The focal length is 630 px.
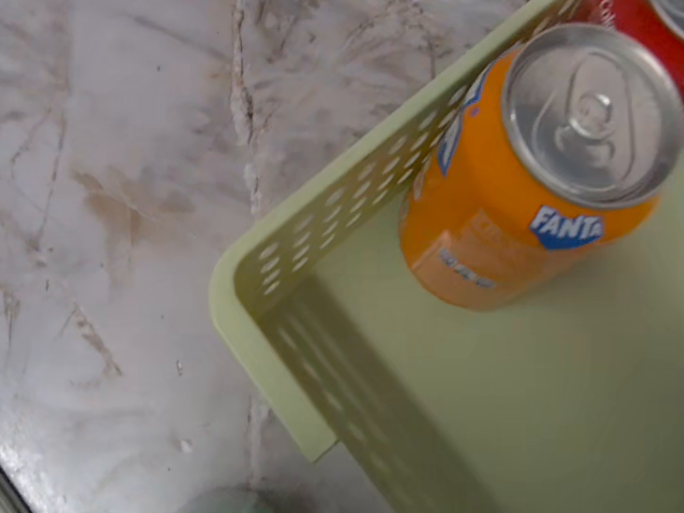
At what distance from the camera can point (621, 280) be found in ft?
0.981

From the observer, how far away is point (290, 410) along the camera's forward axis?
0.189m

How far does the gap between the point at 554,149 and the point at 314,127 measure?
145 mm

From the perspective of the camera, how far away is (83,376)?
264 millimetres

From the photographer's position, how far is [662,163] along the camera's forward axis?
0.603 ft

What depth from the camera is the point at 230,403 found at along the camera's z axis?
268 mm

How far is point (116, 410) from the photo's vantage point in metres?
0.262

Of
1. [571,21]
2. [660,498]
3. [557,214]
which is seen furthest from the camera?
[660,498]

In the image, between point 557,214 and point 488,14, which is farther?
point 488,14

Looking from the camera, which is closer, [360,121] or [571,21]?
[571,21]

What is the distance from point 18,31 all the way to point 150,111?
7.7 centimetres

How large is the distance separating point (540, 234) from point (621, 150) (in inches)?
1.20

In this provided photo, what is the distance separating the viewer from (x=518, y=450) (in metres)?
0.275

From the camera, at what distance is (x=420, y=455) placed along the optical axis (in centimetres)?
27.0

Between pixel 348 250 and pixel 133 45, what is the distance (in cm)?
14.2

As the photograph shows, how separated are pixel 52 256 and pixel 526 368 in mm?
216

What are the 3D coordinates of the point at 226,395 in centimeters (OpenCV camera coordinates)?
(-5.1, 5.6, 26.9)

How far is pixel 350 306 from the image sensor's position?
0.921ft

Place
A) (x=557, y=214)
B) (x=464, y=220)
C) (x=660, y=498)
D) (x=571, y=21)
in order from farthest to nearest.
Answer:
(x=660, y=498), (x=571, y=21), (x=464, y=220), (x=557, y=214)

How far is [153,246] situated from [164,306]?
0.027m

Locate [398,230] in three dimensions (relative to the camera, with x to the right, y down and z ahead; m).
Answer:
(0.024, -0.011, 0.283)

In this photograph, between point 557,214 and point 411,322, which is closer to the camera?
point 557,214

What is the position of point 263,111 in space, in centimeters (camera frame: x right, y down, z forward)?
(-3.9, -6.5, 30.2)
